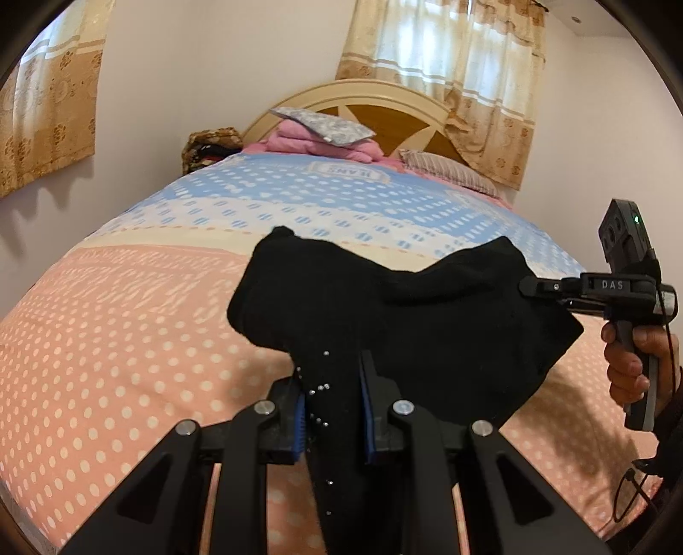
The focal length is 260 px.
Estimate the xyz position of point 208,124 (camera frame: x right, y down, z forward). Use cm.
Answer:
(-88.0, -116.7, 137.6)

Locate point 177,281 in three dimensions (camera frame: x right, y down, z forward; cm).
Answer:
(-18.7, -1.4, 27.0)

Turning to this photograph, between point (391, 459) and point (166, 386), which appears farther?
point (166, 386)

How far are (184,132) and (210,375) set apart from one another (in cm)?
194.6

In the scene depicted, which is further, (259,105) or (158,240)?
(259,105)

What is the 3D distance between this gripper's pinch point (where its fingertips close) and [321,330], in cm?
2.3

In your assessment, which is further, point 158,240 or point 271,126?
point 271,126

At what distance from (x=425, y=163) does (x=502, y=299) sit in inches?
56.88

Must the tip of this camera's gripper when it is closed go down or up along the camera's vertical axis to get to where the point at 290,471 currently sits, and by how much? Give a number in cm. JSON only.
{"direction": "down", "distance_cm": 7.7}

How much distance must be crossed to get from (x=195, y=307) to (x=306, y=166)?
785 mm

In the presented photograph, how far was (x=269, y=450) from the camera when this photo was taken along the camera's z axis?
6.6 centimetres

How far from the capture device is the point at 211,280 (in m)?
0.282

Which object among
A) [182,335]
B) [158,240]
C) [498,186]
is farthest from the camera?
[498,186]

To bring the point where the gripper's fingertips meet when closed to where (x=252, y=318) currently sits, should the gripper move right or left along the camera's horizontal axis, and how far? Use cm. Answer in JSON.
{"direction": "left", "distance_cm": 4.0}

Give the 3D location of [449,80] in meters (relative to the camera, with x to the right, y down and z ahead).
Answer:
(0.760, -1.415, 1.192)

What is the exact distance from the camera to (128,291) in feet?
0.781

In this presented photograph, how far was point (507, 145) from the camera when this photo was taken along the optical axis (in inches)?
53.71

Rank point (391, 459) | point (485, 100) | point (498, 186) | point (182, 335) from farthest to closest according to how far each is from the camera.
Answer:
point (498, 186) > point (485, 100) > point (182, 335) > point (391, 459)

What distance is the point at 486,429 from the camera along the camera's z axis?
2.54 inches

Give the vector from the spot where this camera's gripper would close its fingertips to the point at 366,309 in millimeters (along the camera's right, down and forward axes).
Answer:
(17, -26, 11)

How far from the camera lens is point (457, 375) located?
0.141 m

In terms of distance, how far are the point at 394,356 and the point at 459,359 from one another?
46mm

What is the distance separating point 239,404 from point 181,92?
1.981 m

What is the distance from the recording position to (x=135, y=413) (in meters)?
0.138

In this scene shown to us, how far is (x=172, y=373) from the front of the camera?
176 millimetres

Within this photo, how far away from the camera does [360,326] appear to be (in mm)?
130

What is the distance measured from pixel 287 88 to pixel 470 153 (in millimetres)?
1291
